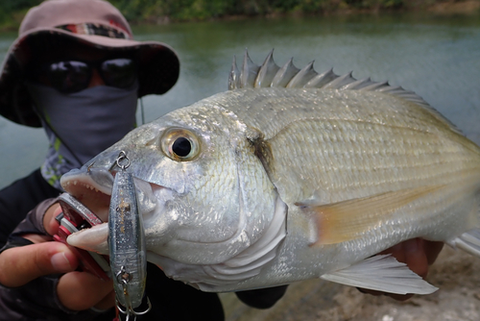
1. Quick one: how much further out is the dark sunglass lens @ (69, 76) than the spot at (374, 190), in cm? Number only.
18.0
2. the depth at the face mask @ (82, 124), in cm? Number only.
54.5
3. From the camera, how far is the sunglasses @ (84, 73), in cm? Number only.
55.5
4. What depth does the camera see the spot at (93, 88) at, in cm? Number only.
56.0
